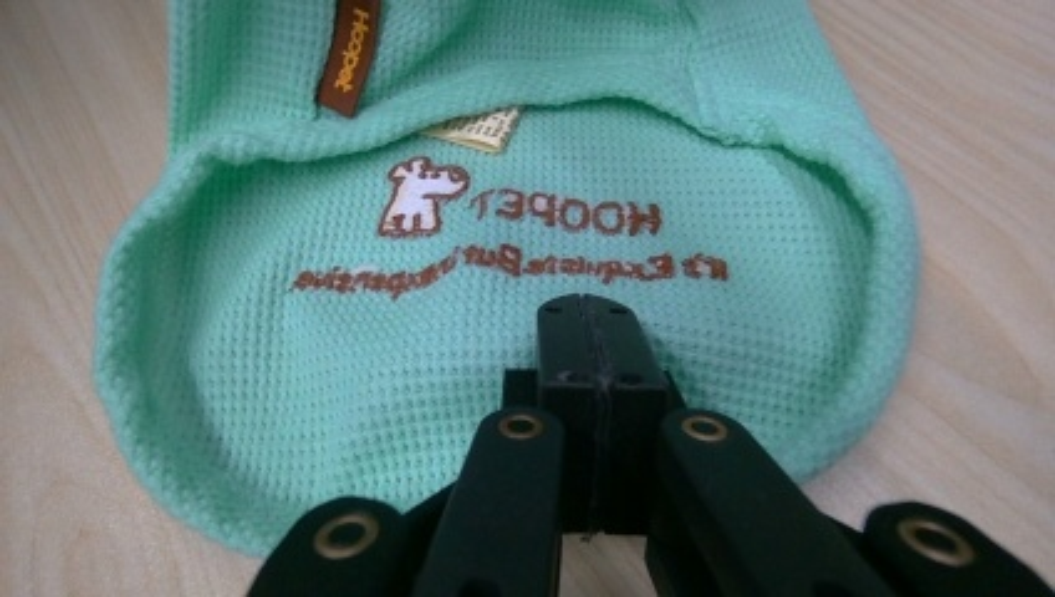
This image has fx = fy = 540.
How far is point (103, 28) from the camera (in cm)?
17.6
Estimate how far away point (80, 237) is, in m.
0.141
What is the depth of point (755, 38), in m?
0.131
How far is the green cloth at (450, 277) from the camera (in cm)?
10.4
